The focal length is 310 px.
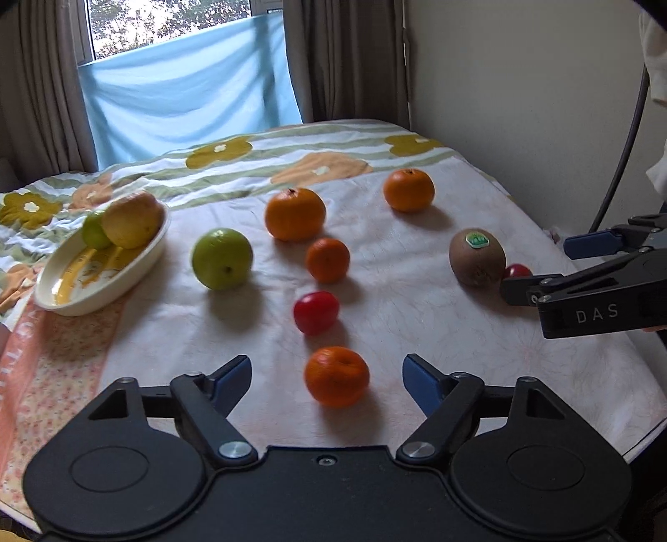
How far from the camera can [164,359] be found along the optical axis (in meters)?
0.212

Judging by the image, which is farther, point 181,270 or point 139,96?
point 139,96

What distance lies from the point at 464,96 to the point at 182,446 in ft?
4.136

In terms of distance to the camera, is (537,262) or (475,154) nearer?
(537,262)

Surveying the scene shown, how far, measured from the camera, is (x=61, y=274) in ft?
0.958

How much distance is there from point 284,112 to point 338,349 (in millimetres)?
1603

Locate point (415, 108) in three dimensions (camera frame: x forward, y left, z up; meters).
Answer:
(1.253, -0.423, 0.863)

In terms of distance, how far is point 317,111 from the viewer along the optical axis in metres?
1.366

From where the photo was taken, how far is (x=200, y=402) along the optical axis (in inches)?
3.23

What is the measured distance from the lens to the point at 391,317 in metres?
0.229

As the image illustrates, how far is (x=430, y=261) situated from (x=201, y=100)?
1.528 m

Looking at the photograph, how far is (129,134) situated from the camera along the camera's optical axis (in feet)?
4.043

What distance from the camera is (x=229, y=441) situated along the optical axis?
0.065 m

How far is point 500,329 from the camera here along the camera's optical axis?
21.0 cm

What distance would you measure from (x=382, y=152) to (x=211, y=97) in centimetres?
97.0

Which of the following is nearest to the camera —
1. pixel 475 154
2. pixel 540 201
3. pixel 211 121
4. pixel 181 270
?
pixel 181 270

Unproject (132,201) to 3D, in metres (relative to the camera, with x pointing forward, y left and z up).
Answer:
(0.281, 0.211, 0.095)

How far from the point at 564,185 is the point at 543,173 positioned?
0.287ft

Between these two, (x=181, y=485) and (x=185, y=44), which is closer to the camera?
(x=181, y=485)

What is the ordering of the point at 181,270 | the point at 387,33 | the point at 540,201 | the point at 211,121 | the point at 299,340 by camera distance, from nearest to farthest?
the point at 299,340
the point at 181,270
the point at 540,201
the point at 387,33
the point at 211,121

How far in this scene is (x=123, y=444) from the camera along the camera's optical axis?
0.178 feet

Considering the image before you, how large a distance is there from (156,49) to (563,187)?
1.761m

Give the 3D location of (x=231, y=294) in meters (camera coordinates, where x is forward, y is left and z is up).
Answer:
(0.257, 0.081, -0.004)
